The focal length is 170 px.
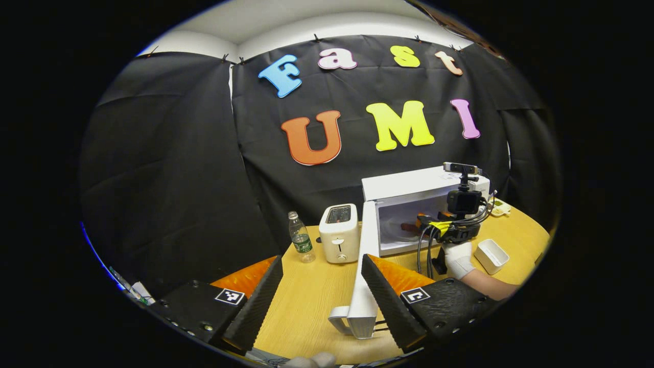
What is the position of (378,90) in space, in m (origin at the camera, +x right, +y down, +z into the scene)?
(0.287, -0.577, 0.698)

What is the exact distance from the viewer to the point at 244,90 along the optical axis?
70.2 centimetres

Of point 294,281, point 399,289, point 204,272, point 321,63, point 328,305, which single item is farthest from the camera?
point 321,63

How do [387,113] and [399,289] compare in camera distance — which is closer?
[399,289]

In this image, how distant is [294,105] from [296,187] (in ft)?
1.607

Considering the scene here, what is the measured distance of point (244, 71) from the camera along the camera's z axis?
0.673 meters

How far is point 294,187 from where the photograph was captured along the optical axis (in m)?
0.813

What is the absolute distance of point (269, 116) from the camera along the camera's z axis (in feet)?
2.457

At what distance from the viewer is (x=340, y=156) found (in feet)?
2.581

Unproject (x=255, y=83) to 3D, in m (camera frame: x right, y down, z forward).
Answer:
(-0.404, -0.675, 0.701)

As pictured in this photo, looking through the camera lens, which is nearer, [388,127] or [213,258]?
[213,258]

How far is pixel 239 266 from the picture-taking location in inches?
26.11

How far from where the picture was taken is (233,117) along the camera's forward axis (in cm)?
69.7

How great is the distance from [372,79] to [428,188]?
73.2 centimetres

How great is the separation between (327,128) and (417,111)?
51.0 centimetres

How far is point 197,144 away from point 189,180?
0.611ft

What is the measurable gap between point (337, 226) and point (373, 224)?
0.615 feet

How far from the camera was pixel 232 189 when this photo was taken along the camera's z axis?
695 millimetres

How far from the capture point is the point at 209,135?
1.956ft

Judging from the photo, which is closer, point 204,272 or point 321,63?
point 204,272

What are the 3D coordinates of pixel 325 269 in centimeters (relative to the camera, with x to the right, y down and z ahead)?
(0.2, 30.1, 45.9)

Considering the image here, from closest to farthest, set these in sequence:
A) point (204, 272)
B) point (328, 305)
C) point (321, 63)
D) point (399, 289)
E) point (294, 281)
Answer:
1. point (399, 289)
2. point (328, 305)
3. point (294, 281)
4. point (204, 272)
5. point (321, 63)

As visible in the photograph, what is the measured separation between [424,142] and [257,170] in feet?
2.973
